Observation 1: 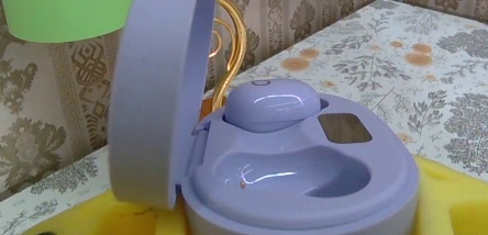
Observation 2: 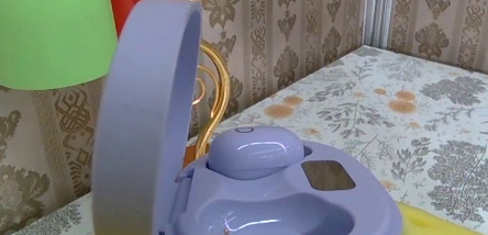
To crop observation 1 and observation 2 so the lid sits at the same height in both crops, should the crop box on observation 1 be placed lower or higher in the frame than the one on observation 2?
Higher.
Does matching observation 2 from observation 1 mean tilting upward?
Yes.
